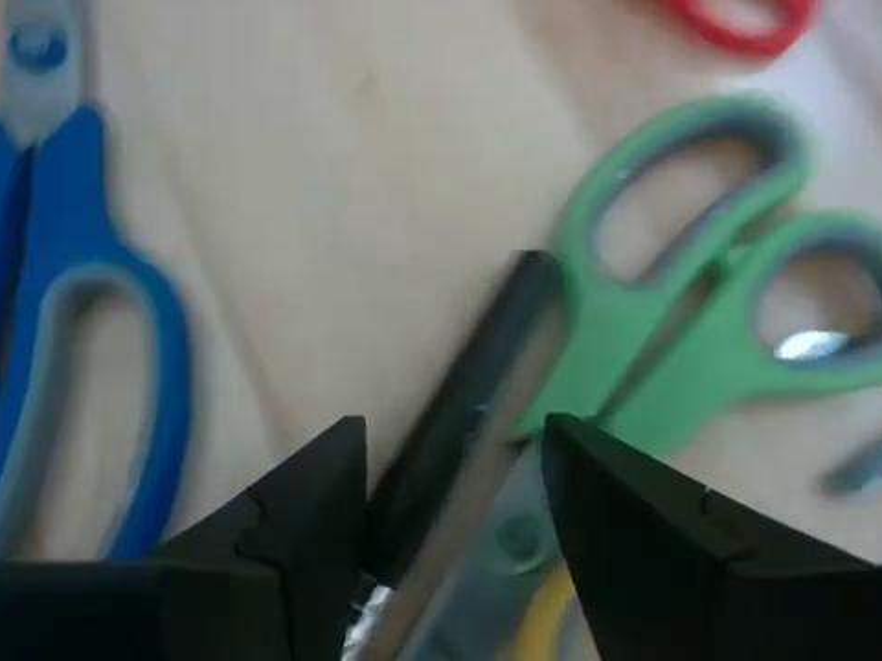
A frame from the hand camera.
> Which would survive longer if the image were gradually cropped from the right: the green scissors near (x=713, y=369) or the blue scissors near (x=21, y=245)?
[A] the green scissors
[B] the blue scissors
[B]
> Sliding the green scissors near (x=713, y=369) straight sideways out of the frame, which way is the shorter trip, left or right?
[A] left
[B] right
[B]
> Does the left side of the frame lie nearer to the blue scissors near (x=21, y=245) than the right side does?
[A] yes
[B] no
[A]
